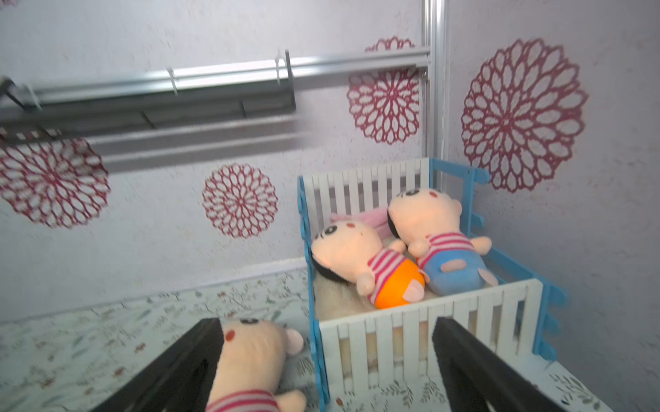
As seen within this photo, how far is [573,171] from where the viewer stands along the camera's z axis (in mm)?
284

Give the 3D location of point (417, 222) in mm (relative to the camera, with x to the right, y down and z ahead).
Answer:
(136, 28, 349)

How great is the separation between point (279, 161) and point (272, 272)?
0.248 meters

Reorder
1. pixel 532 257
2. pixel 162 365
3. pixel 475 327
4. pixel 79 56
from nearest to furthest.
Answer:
1. pixel 162 365
2. pixel 475 327
3. pixel 532 257
4. pixel 79 56

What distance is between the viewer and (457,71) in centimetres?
45.4

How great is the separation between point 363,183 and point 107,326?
577mm

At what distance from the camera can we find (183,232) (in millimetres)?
546

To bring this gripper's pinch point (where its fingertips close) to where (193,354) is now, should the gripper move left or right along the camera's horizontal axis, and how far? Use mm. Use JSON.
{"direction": "left", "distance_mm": 44}

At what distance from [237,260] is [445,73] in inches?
24.47

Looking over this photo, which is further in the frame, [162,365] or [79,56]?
[79,56]

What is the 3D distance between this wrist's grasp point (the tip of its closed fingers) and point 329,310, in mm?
243

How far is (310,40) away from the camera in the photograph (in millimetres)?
478

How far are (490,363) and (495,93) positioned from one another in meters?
0.439

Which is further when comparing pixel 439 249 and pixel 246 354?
pixel 439 249

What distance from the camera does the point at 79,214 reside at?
1.659 feet

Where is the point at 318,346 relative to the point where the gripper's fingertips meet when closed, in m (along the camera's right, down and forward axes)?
(-0.011, 0.096, 0.155)

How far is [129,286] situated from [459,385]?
0.721 metres

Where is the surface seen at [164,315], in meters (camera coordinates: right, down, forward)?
(-0.327, 0.212, 0.461)

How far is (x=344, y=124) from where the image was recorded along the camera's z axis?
1.745 feet

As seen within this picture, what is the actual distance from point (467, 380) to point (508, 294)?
27.1cm

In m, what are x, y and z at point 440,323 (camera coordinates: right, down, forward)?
(0.043, 0.043, 0.088)

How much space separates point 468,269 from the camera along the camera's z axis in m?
0.300

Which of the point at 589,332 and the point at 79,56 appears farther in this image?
the point at 79,56

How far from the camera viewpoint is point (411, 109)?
54.2 centimetres

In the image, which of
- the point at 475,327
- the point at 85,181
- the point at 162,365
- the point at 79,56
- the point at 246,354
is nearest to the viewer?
the point at 162,365

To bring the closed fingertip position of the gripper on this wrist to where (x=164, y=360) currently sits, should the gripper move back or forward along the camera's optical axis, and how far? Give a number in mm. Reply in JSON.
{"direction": "back", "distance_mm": 27}

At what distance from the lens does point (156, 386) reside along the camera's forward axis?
60 millimetres
